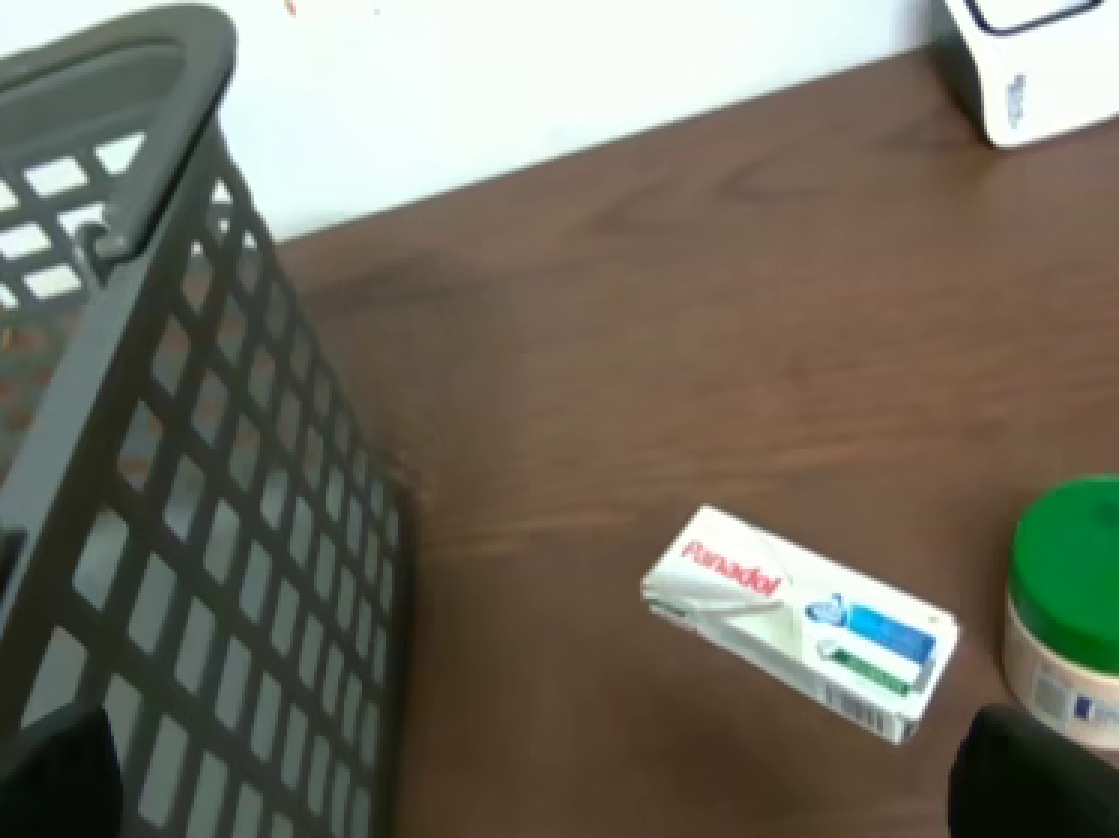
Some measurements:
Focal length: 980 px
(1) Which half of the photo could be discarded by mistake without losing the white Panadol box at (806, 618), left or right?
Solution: left
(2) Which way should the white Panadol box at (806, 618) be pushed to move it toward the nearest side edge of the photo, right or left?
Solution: right
